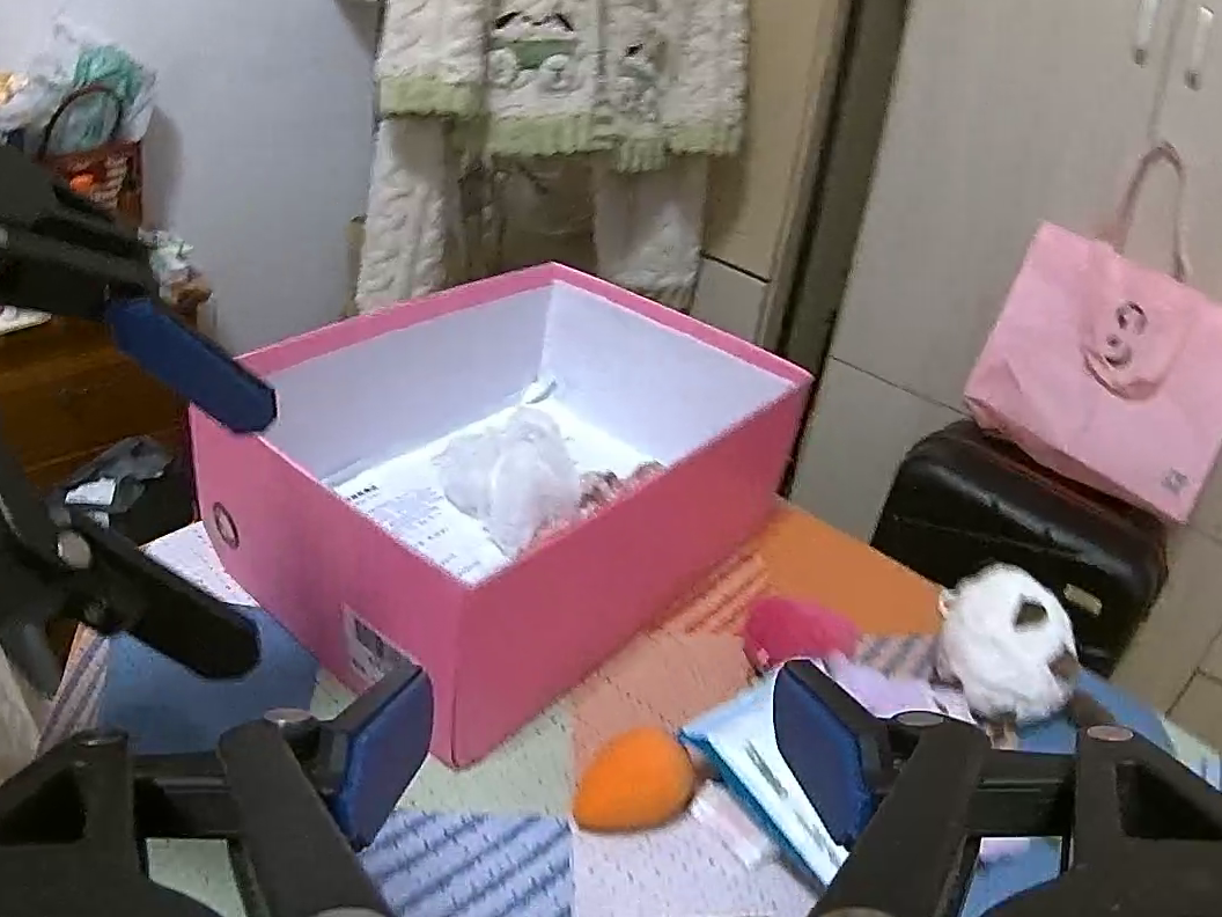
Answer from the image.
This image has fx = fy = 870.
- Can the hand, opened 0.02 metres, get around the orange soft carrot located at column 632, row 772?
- No.
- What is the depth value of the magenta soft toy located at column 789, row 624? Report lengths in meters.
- It's about 0.425 metres away.
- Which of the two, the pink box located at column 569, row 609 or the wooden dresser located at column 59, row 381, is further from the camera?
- The wooden dresser, by depth.
